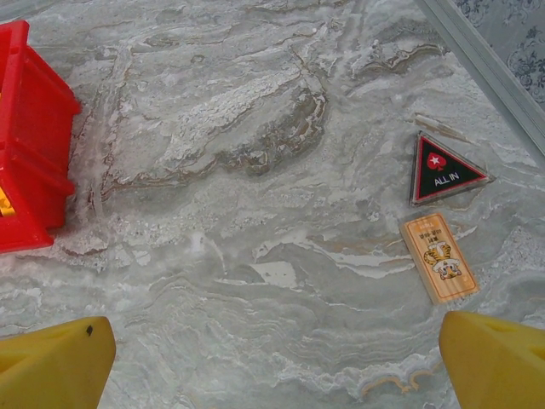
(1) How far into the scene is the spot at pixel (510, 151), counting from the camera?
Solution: Roughly 0.27 m
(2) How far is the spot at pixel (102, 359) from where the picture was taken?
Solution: Roughly 0.09 m
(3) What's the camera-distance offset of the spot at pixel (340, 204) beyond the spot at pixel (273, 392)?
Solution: Roughly 0.04 m
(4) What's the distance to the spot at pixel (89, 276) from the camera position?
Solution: Roughly 0.27 m
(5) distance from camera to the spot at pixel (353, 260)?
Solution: Roughly 0.25 m
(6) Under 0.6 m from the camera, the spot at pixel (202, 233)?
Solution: Yes
